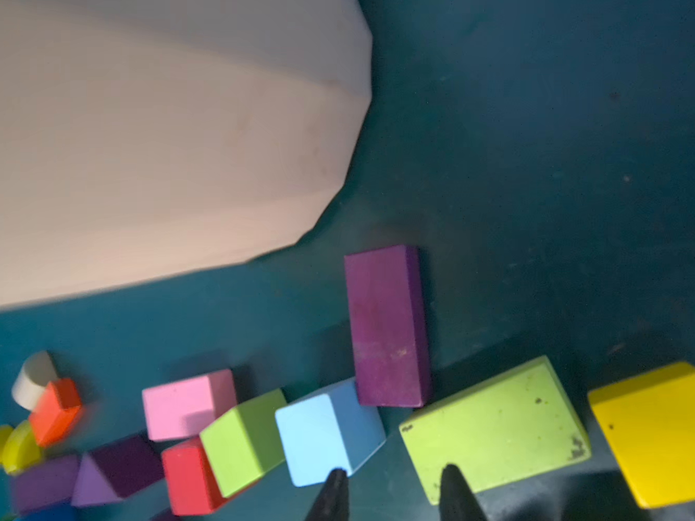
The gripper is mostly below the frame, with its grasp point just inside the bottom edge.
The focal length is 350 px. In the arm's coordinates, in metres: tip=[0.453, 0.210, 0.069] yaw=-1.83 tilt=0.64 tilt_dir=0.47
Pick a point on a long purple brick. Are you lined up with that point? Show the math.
Long purple brick: at (382, 273)
Spot straight below the gripper: (432, 443)
Gap right in the picture: about -0.022 m
Gap up in the picture: about 0.057 m
Picture right, in the arm's axes = (cos(yaw), sin(yaw)) = (cos(-1.83), sin(-1.83)) = (-0.256, -0.967)
Picture up, in the arm's axes = (-sin(yaw), cos(yaw)) = (0.967, -0.256)
Move = gap right * picture right + gap up * picture up = -0.022 * (-0.256, -0.967) + 0.057 * (0.967, -0.256) = (0.061, 0.007) m
Goal = tip + move = (0.453, 0.210) + (0.061, 0.007) = (0.514, 0.217) m
Distance to move = sqrt(0.061^2 + 0.007^2) = 0.061 m
Lined up (within 0.02 m)? 0.061 >= 0.02, so no
